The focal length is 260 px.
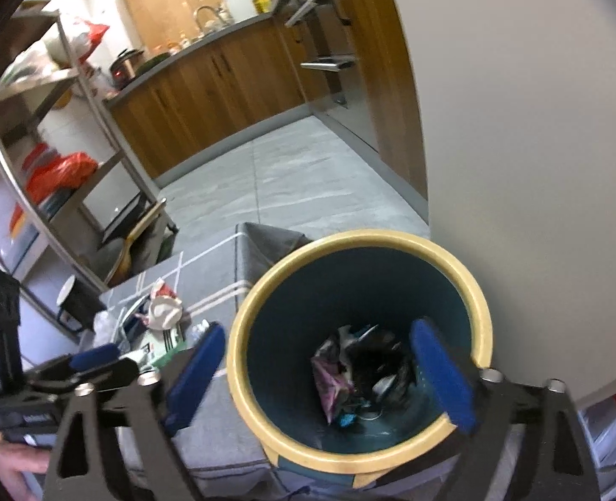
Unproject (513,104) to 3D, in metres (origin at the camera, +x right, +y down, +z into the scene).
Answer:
(0.128, -0.093, 0.106)

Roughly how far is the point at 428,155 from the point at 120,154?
1.026 metres

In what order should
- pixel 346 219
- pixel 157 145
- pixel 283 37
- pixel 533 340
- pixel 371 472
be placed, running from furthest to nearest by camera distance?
pixel 157 145 > pixel 283 37 > pixel 346 219 > pixel 533 340 > pixel 371 472

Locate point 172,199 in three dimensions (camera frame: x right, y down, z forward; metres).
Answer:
(-0.814, -0.304, 1.394)

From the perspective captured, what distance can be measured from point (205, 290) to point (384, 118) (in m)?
0.541

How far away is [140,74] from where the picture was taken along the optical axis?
111.6 centimetres

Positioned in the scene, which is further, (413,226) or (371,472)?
(413,226)

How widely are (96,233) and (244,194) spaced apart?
746 mm

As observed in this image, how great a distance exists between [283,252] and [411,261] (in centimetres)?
27.9

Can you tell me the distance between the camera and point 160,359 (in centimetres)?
29.5

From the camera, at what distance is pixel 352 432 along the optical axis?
1.123 feet

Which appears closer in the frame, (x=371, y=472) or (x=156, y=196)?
(x=371, y=472)

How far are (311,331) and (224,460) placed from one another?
22.7 cm

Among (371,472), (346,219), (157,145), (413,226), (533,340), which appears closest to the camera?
(371,472)

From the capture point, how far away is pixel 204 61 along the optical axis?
3.862 feet

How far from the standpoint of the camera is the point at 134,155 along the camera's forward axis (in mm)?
1426

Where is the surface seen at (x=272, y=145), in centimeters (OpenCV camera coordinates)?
(-20.6, -59.6, 139.2)

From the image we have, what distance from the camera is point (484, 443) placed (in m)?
0.037

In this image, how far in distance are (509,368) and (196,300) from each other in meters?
0.439

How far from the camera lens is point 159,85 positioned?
1188 millimetres

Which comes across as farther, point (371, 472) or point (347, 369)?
point (347, 369)

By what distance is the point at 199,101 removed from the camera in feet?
4.402

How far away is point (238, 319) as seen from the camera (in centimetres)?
27.4
